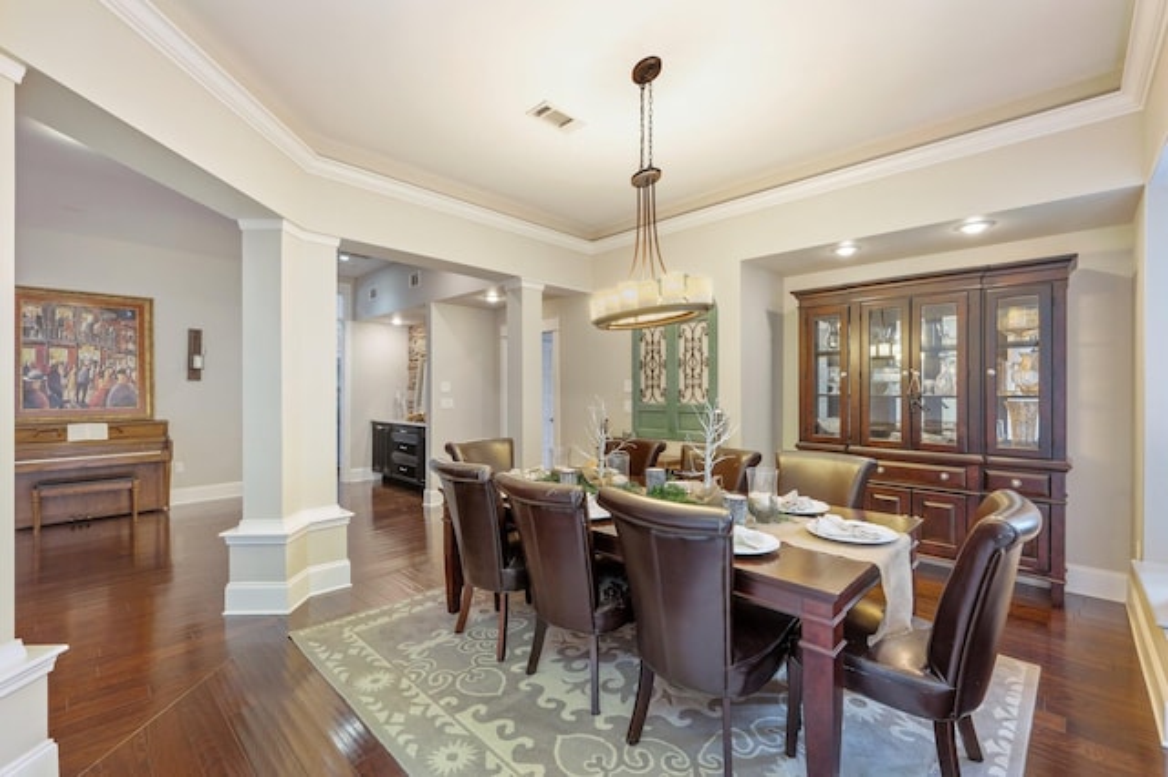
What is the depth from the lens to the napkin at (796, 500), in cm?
251.6
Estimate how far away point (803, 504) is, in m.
2.486
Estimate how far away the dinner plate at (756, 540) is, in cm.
194.1
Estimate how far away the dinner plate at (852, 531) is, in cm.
209.4
